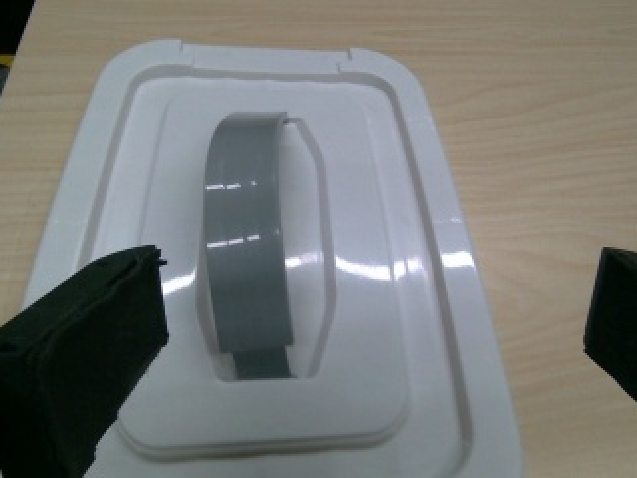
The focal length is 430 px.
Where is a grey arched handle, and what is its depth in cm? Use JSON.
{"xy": [243, 247], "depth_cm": 13.6}
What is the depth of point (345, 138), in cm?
22.0
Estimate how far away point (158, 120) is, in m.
0.21
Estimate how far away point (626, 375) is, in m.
0.08
